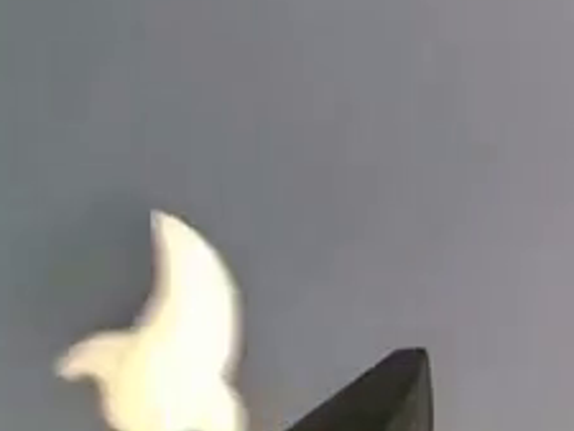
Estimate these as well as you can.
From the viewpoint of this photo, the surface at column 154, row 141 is 0.125 meters away.
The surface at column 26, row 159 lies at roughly 0.123 meters from the camera.
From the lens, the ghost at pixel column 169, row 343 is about 0.133 meters away.
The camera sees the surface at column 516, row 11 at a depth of 0.129 meters.
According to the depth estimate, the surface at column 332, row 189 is 0.132 meters from the camera.
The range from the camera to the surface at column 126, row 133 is 0.124 meters.
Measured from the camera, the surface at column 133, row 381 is 0.134 meters away.
